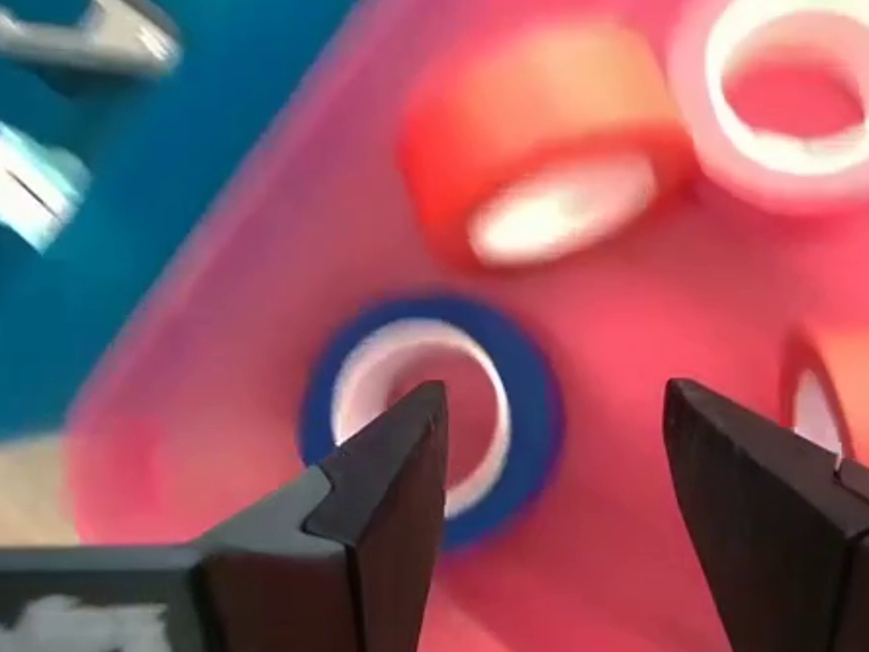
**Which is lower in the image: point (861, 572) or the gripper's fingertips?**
Point (861, 572).

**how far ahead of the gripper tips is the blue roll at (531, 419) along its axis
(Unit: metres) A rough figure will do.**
Around 0.04m.

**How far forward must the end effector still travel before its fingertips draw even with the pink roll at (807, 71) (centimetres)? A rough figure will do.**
Around 8cm.

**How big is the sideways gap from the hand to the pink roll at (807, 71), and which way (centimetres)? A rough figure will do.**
Right by 6cm.

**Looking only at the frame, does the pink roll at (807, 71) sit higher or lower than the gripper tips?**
Higher.

